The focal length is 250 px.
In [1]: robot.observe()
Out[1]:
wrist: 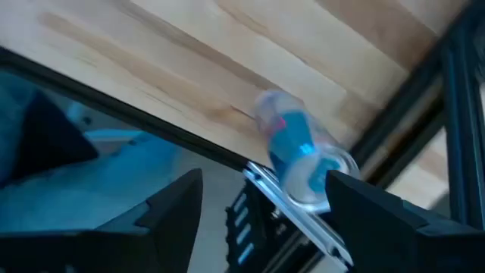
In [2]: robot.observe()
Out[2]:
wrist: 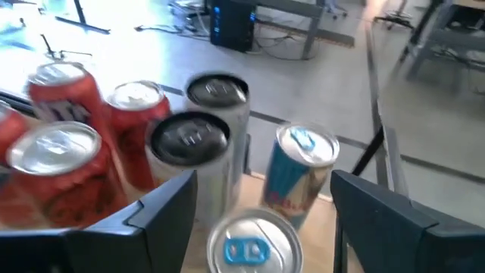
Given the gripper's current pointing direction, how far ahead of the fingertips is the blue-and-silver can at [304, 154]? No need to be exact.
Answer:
Around 8 cm.
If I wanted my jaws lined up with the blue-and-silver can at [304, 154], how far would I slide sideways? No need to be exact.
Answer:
Right by 3 cm.
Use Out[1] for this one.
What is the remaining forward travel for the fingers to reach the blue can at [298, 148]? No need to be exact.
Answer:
Around 6 cm.
